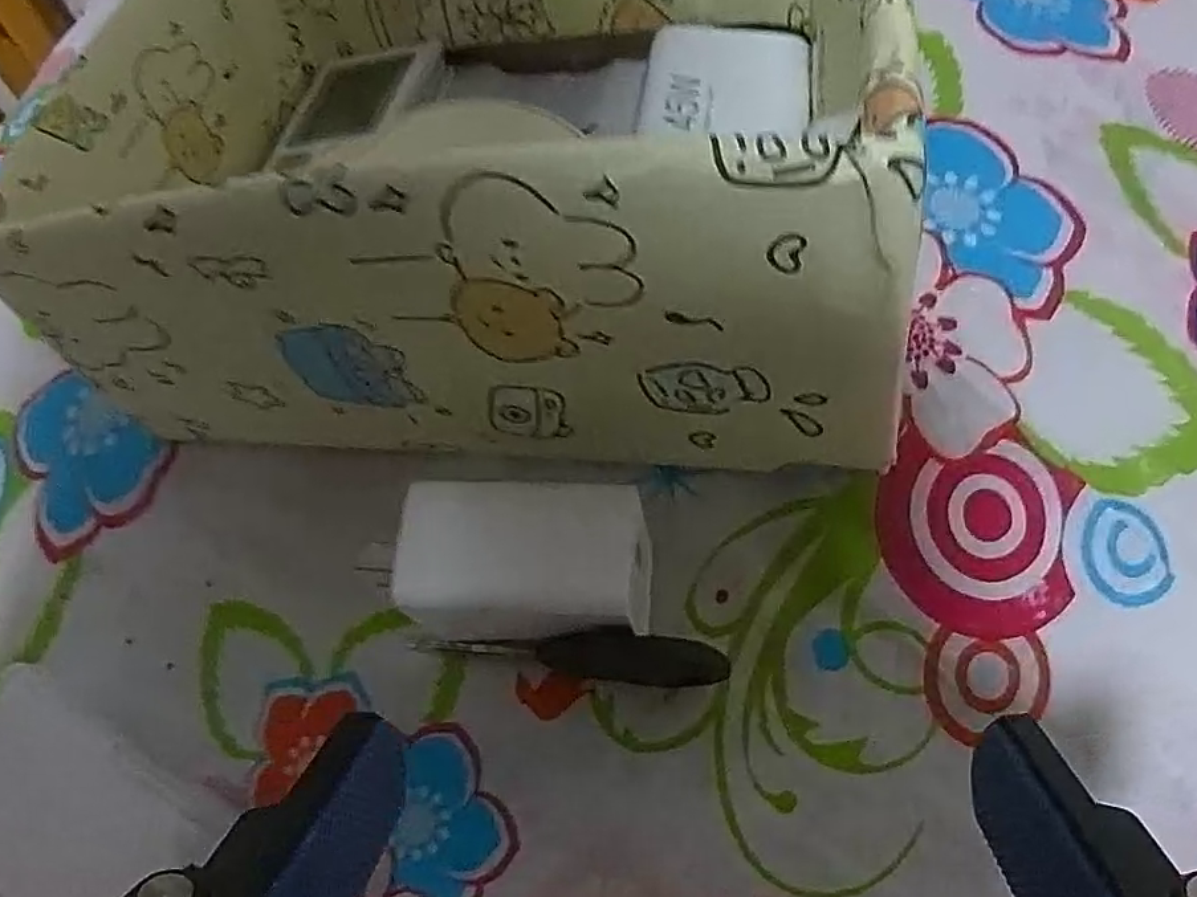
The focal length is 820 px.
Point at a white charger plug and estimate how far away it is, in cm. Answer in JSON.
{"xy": [528, 558], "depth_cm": 14.5}
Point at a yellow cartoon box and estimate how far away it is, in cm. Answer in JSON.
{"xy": [481, 314], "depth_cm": 12.8}
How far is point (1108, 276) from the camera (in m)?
0.205
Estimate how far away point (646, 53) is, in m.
0.233
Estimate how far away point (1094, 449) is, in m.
0.185
